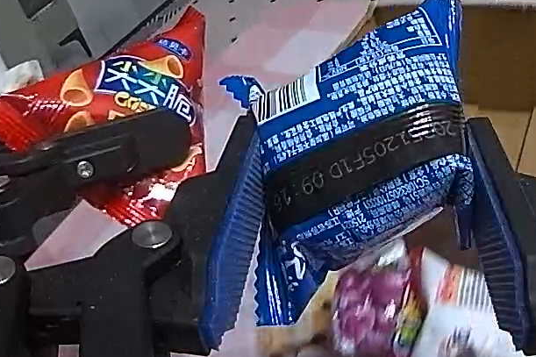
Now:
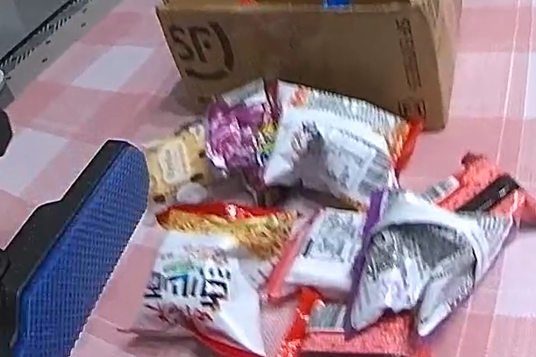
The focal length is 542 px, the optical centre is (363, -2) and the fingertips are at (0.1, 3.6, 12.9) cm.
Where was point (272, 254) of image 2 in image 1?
out of view
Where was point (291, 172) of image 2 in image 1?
out of view
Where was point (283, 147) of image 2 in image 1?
[428, 355]
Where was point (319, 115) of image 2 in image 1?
[474, 318]
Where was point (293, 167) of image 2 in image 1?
out of view
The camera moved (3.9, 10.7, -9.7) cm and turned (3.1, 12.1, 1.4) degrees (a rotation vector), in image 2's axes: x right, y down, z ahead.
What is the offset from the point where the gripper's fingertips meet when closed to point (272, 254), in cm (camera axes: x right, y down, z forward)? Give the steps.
Match in image 1: out of view, so can't triangulate
Depth by eye ≈ 29.3 cm
Right of the camera ≈ -5.4 cm
Down from the camera ≈ 15.2 cm
From the fingertips = (right, down, depth) - fingertips = (-5.4, 15.2, 29.3) - (0.1, 3.6, 12.9) = (-5.5, 11.6, 16.4) cm
If I closed now, would that point be between the fingertips? no
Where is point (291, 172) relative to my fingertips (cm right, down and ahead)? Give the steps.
Match in image 1: out of view, so can't triangulate
Depth by eye ≈ 32.6 cm
Right of the camera ≈ -4.5 cm
Down from the camera ≈ 10.9 cm
From the fingertips = (right, down, depth) - fingertips = (-4.5, 10.9, 32.6) - (0.1, 3.6, 12.9) = (-4.6, 7.3, 19.7) cm
If I closed now, would that point be between the fingertips? no
